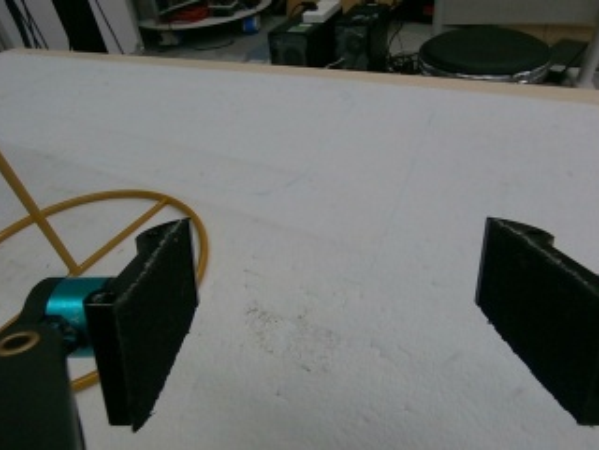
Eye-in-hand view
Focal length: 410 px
Question: What's nearer the camera in this picture, the spot at pixel (412, 79) or the spot at pixel (90, 207)? Reply in plain English.
Answer: The spot at pixel (90, 207), by the look of it.

Question: Which of the mat at (349, 188) and the spot at pixel (510, 32) is the camera farther from? Reply in plain English.
Answer: The spot at pixel (510, 32) is further.

Question: How far off is the spot at pixel (268, 180) from whoever took this picture? Use centimetres. Reply in plain English.
Answer: About 29.3 centimetres.

Question: Where along the depth axis is the spot at pixel (180, 422), counting from the camera? Use centimetres. Reply in plain English.
Answer: Approximately 16.8 centimetres.

Question: How far is the spot at pixel (116, 302) from where the picture was taken? Use centimetres. Reply in plain English.
Answer: That's 6.4 centimetres.

